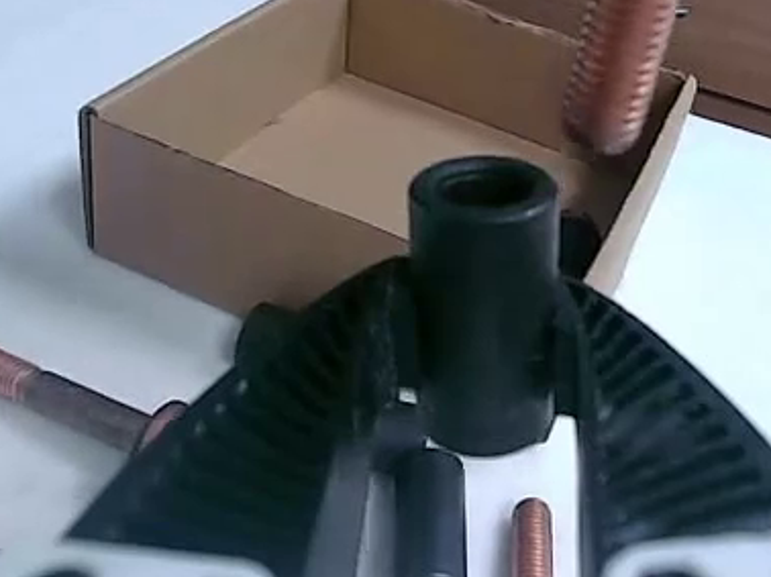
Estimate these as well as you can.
Not the pixel distance, the real one: how far is the sleeve @ column 486, row 302 from the cardboard box @ column 209, row 215 in inches? A rough figure will do. Return JSON.
Answer:
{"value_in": 6}
closer one? the sleeve / the cardboard box
Return JSON.
Answer:
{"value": "sleeve"}
Is the sleeve's width bigger than 1.9 inches? Return JSON.
Answer:
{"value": false}
